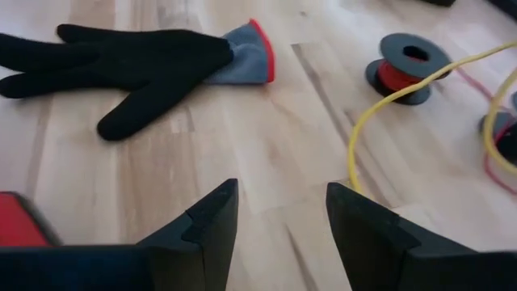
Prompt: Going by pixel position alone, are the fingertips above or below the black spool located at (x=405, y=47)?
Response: The fingertips appear below the black spool located at (x=405, y=47) in the photo.

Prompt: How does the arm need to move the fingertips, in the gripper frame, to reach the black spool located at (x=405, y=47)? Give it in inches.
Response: The black spool located at (x=405, y=47) is 5 inches to the right, 2 inches up and 7 inches forward.

